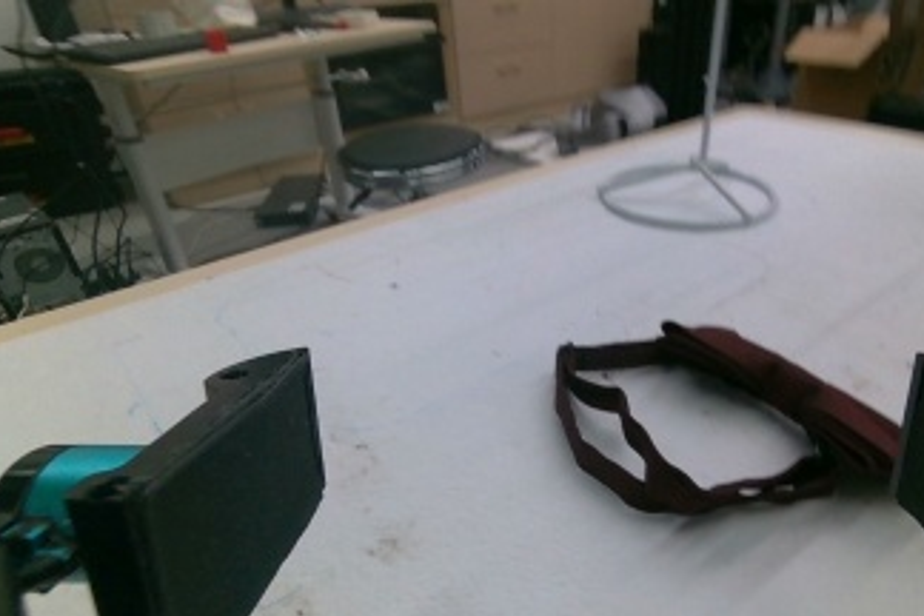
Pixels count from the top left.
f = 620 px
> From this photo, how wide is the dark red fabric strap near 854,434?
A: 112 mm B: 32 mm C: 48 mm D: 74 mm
A
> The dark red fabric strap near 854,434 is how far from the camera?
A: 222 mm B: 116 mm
A
